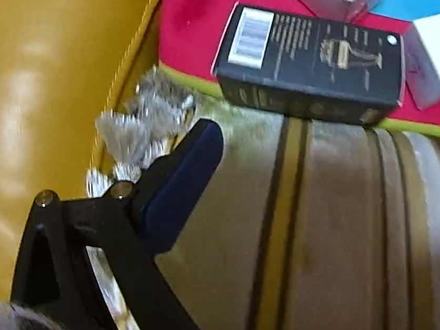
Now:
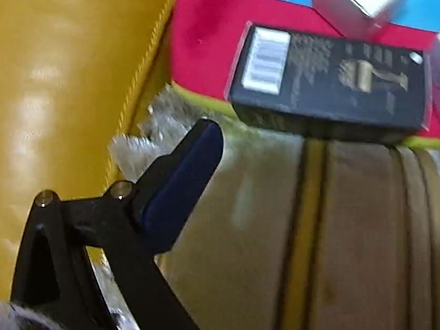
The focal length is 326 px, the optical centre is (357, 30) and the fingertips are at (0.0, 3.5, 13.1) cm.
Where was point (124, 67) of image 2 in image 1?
[114, 46]
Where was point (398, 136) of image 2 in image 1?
[374, 115]
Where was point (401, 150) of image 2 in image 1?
[378, 131]
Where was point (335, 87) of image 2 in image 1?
[315, 64]
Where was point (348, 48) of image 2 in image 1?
[327, 28]
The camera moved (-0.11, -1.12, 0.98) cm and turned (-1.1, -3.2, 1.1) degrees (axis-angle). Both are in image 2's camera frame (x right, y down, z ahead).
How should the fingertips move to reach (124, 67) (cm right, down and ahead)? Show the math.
In image 1: (114, 46)
Lens distortion: too large to triangulate
Estimated depth ≈ 14.3 cm
Right of the camera ≈ -12.6 cm
Down from the camera ≈ 2.0 cm
From the fingertips = (right, down, depth) − fingertips = (-12.6, 2.0, 14.3) − (0.0, 3.5, 13.1) = (-12.6, -1.5, 1.2) cm
Would the fingertips close on that exact spot? no
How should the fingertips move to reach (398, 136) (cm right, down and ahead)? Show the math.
In image 1: (374, 115)
Lens distortion: too large to triangulate
Estimated depth ≈ 13.8 cm
Right of the camera ≈ 1.8 cm
Down from the camera ≈ 4.7 cm
From the fingertips = (right, down, depth) − fingertips = (1.8, 4.7, 13.8) − (0.0, 3.5, 13.1) = (1.8, 1.2, 0.7) cm
Would the fingertips close on that exact spot? maybe
